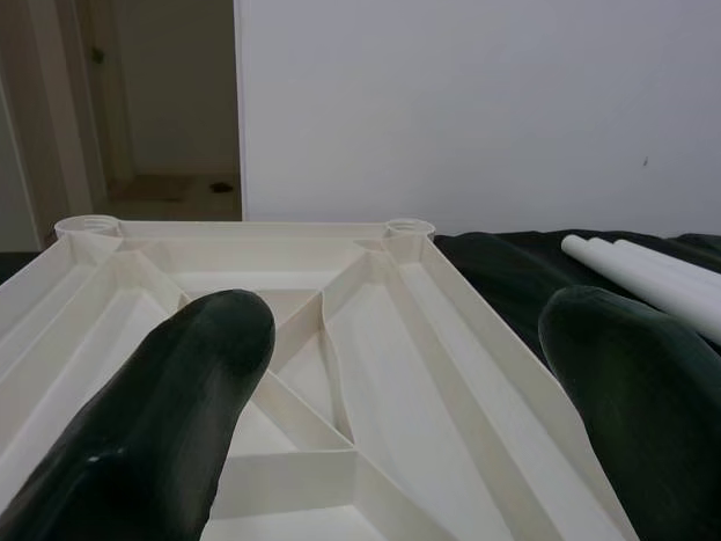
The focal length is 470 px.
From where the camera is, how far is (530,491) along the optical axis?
0.658ft

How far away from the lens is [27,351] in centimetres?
26.8

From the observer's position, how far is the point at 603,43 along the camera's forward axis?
1.755 ft

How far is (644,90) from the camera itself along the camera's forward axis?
0.573 metres

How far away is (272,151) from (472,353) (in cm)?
32.1

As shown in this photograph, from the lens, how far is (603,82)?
1.826 feet

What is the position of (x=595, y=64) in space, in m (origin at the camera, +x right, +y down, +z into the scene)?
(0.275, -0.241, 0.545)

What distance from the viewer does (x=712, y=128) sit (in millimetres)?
617

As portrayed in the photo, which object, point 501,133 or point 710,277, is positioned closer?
point 710,277

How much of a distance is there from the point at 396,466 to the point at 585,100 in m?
0.514

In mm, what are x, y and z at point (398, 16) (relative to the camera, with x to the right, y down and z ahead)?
(39, -257, 476)

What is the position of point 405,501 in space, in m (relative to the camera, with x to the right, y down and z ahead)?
(0.019, 0.097, 0.199)

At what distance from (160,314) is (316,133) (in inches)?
10.40

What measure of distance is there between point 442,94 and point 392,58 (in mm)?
69

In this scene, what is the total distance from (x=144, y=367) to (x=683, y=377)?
0.247 feet

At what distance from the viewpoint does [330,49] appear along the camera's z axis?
47.7cm

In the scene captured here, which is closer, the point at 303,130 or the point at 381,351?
the point at 381,351

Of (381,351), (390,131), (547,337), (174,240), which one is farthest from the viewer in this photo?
(390,131)

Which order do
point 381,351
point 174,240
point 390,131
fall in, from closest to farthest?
point 381,351
point 174,240
point 390,131

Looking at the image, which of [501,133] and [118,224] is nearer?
[118,224]

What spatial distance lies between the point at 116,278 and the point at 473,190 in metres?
0.404

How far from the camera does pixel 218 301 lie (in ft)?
0.289

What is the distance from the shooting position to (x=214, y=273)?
0.435 metres
